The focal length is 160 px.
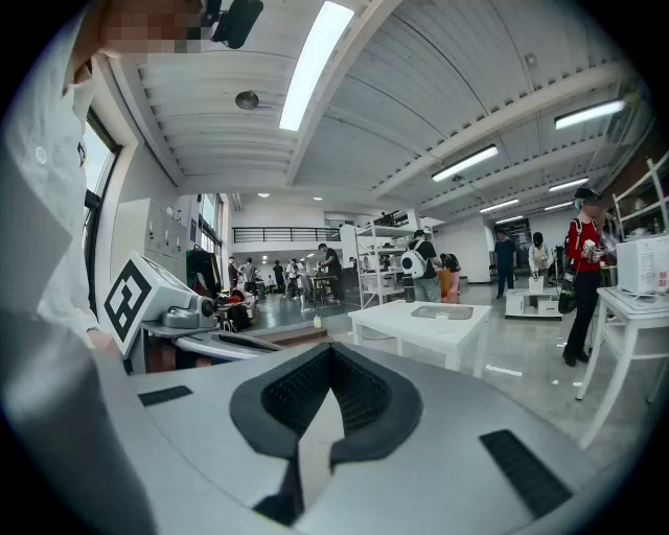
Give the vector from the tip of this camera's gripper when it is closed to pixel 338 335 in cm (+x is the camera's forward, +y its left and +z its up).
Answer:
(234.5, -7.4, -111.4)

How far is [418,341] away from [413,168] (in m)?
2.936

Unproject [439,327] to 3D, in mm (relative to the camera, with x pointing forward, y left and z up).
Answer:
(615, -480, -287)

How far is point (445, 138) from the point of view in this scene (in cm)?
173.2

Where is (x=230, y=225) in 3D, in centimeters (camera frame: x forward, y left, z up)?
(599.4, 445.3, 169.9)

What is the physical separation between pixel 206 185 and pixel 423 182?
14.370 feet

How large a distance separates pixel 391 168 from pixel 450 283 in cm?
241.3

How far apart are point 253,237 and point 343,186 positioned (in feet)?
14.901

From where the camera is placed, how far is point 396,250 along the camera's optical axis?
9.834 ft

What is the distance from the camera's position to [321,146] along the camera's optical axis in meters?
2.024

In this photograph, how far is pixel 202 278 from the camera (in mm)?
2295

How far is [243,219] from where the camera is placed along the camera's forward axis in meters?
5.943

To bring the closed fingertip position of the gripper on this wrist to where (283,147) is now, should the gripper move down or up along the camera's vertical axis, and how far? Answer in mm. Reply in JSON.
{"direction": "up", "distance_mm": 1748}

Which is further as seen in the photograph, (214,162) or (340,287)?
(340,287)

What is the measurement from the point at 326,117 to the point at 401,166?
5.709 feet

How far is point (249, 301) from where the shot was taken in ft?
9.708

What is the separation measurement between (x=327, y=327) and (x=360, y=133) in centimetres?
308.7

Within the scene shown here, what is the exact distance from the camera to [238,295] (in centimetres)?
281.2

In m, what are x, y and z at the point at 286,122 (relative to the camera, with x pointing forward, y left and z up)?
(1.191, 0.456, 1.375)

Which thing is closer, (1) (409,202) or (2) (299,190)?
(2) (299,190)

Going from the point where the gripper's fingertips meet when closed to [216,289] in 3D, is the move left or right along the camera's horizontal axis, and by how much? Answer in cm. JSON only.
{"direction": "left", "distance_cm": 221.6}

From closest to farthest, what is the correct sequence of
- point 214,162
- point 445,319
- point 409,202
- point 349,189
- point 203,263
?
1. point 445,319
2. point 214,162
3. point 203,263
4. point 349,189
5. point 409,202

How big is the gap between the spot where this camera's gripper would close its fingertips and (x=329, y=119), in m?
2.338

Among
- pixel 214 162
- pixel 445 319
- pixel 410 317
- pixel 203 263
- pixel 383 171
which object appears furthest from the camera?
pixel 383 171

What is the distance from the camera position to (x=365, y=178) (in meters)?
2.973

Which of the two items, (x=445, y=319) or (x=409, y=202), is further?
(x=409, y=202)

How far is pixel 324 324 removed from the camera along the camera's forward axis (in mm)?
2760
